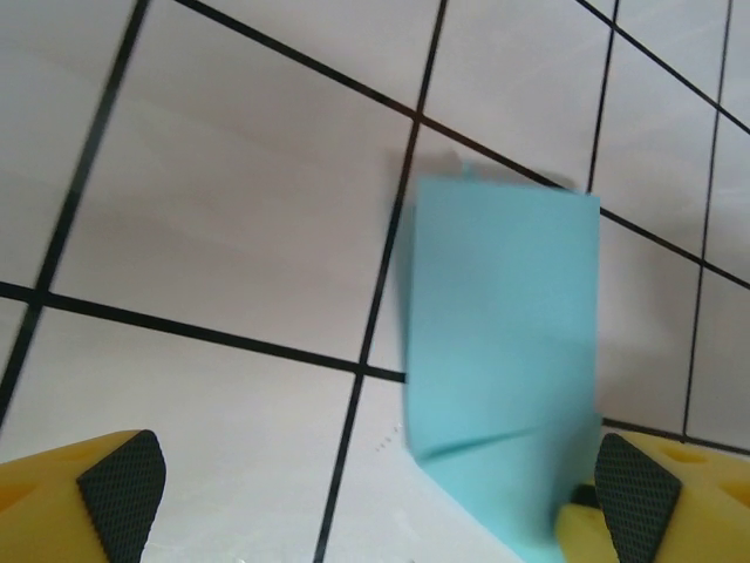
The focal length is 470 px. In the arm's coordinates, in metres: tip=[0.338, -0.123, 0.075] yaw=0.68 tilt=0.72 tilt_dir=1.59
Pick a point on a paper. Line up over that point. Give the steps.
Paper: pixel (504, 340)
Spot straight below the gripper: (282, 403)
Error right in the picture ≈ 0.095 m
Error up in the picture ≈ 0.019 m
Picture right, in the arm's axes = (cos(yaw), sin(yaw)) = (cos(0.68), sin(0.68)) = (0.778, 0.629)
Picture up, in the arm's axes = (-sin(yaw), cos(yaw)) = (-0.629, 0.778)
Move = error right × picture right + error up × picture up = 0.095 × (0.778, 0.629) + 0.019 × (-0.629, 0.778) = (0.062, 0.075) m
New position = tip + move = (0.338, -0.123) + (0.062, 0.075) = (0.400, -0.048) m
Length of the move = √(0.062² + 0.075²) = 0.097 m
Lined up already (within 0.02 m)? 0.097 ≥ 0.02, so no
